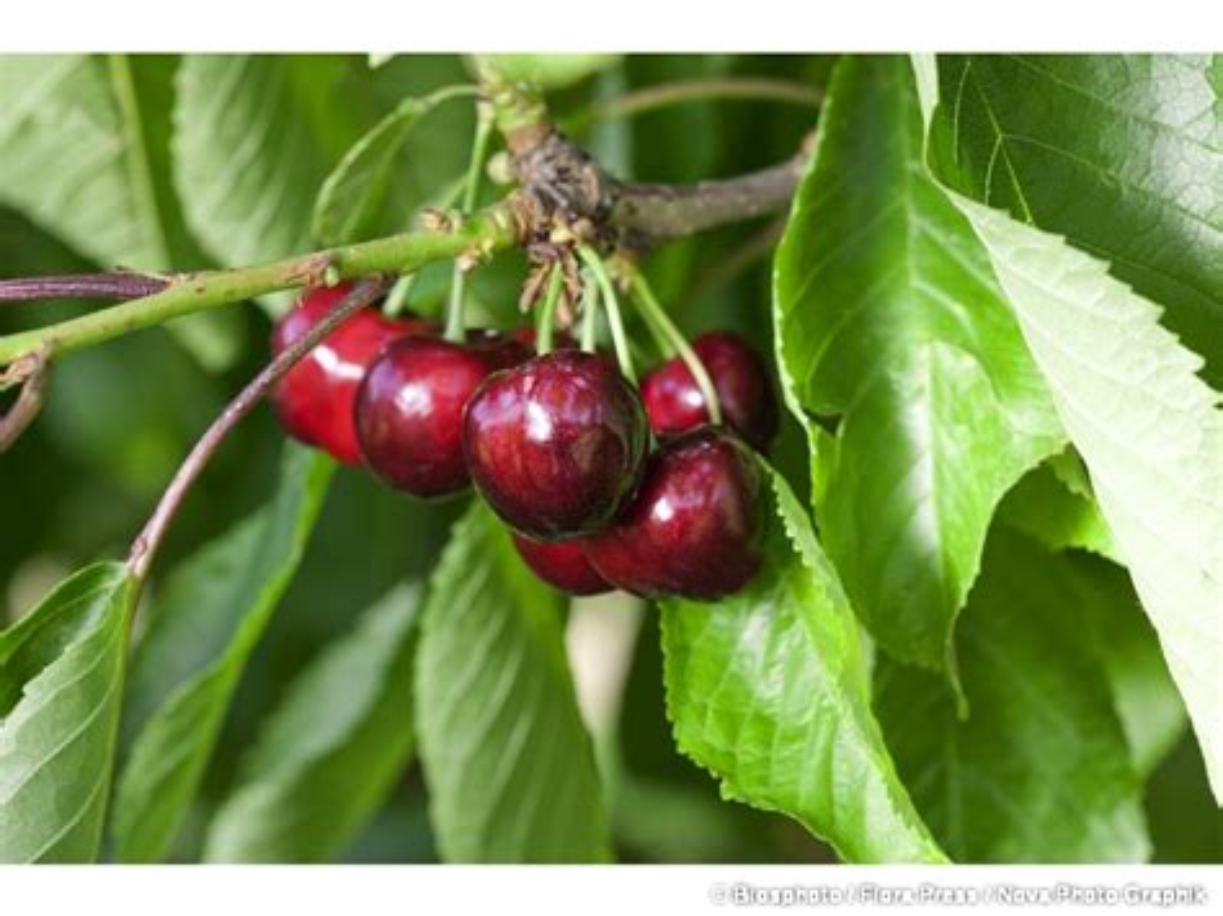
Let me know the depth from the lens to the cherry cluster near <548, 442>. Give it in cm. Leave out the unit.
38.7
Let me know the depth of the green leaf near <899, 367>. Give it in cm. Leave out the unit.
41.9
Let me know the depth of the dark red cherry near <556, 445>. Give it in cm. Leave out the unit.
38.6
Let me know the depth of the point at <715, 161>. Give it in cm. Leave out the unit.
55.5
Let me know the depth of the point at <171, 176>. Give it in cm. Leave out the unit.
54.2
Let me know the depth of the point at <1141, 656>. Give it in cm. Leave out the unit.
50.7
